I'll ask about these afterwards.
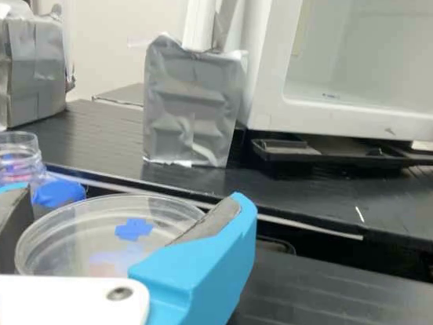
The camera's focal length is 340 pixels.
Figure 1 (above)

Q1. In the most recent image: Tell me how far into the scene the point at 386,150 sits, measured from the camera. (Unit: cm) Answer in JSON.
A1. {"answer_cm": 47.1}

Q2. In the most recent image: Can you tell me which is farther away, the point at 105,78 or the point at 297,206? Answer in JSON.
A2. {"answer": "point at 105,78"}

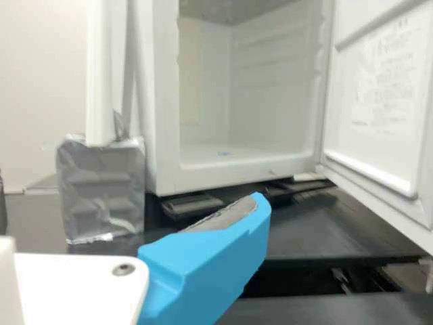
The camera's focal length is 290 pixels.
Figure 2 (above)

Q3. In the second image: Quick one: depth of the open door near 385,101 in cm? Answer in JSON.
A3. {"answer_cm": 32.2}

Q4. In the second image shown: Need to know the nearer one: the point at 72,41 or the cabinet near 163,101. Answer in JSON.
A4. {"answer": "cabinet near 163,101"}

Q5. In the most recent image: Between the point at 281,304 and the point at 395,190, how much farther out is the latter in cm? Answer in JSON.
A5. {"answer_cm": 5.6}

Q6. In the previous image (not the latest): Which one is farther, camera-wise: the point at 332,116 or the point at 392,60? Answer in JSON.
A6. {"answer": "point at 392,60"}

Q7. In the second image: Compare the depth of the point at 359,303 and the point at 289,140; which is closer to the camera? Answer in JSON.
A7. {"answer": "point at 359,303"}

